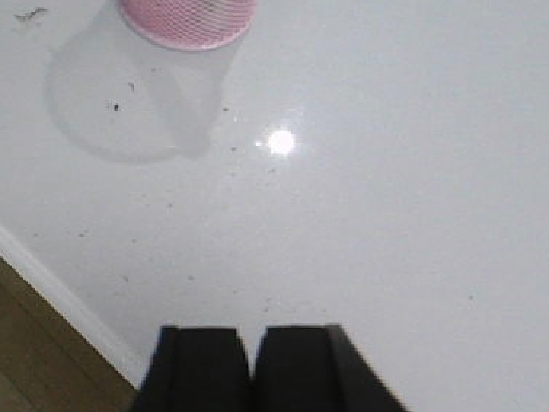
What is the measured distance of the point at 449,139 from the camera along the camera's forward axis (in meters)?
0.400

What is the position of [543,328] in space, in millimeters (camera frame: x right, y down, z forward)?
(130, 59, 359)

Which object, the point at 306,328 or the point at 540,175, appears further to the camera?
the point at 540,175

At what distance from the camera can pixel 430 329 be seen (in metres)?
0.347

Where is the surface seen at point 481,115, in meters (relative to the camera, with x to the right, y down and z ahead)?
(0.117, -0.051, 0.412)

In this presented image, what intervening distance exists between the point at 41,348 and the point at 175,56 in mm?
783

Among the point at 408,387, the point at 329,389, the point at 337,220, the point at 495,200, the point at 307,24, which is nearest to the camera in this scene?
the point at 329,389

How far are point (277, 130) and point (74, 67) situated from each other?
0.113 meters

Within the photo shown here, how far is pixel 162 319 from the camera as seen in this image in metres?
0.324

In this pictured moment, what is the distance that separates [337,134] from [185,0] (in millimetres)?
106

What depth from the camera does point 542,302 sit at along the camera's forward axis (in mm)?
366

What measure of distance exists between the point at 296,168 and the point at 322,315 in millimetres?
79

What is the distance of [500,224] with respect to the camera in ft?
1.252

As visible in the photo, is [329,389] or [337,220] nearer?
[329,389]

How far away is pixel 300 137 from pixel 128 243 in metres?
0.109

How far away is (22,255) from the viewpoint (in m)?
0.325

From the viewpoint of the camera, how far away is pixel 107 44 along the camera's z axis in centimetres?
38.6

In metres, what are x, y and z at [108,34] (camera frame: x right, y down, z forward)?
(-0.091, -0.095, 0.389)

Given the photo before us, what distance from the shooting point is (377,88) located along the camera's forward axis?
40.7 centimetres

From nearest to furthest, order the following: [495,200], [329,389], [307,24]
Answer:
[329,389]
[495,200]
[307,24]

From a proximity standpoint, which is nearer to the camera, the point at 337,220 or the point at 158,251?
the point at 158,251

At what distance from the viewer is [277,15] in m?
0.418

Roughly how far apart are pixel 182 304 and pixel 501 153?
0.648ft
